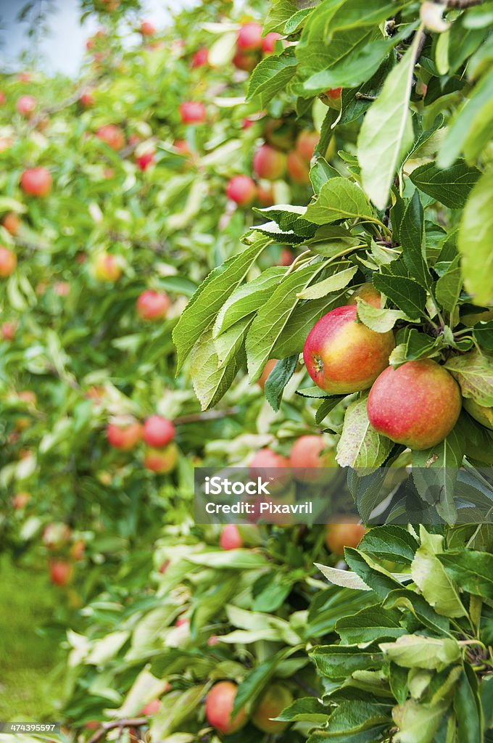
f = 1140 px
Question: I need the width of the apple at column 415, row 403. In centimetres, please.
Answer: Roughly 7.1 centimeters.

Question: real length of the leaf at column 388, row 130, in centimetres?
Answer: Roughly 11.8 centimeters.

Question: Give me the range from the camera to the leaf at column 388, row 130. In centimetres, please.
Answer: Roughly 78.4 centimeters.

